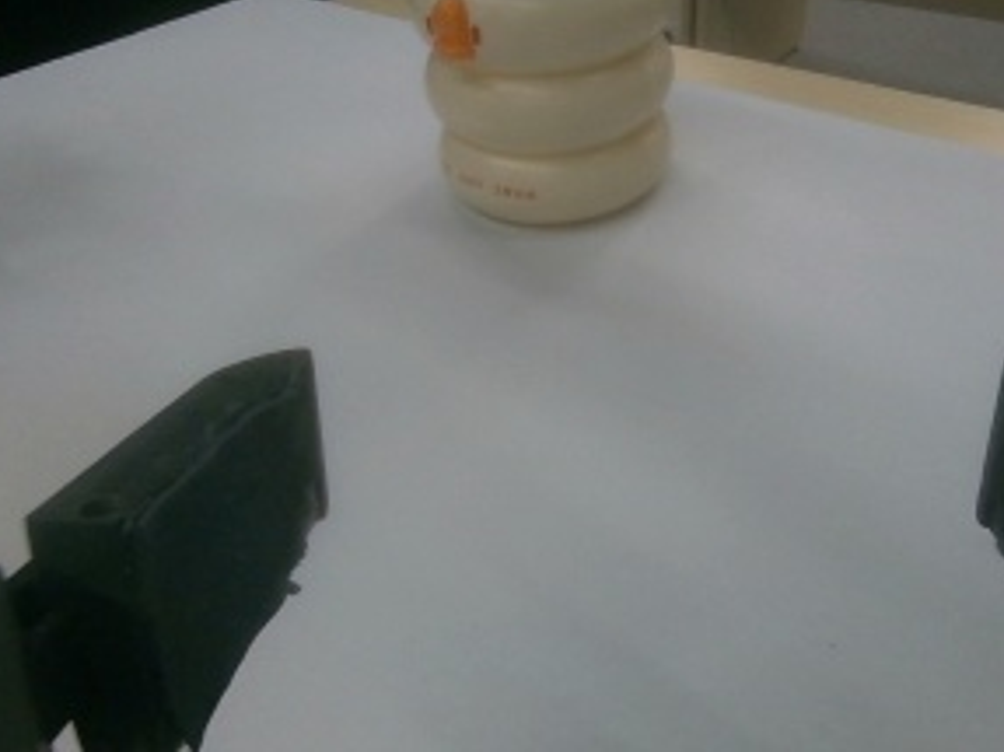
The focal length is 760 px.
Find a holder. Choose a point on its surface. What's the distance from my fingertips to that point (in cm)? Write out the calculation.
Where the fingertips would meet: at (640, 376), depth ≈ 11.2 cm
Holder: at (550, 78), depth ≈ 28.0 cm
Forward = object depth − fingertip depth = 28.0 − 11.2 = 16.8 cm
Right of the fingertips ≈ -1.9 cm
Down from the fingertips ≈ -10.0 cm
Straight-line distance = √(forward² + right² + down²) = √(16.8² + (-1.9)² + (-10.0)²) = 19.6 cm
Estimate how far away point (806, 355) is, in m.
0.253
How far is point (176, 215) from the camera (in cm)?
35.6
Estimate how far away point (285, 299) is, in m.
0.298
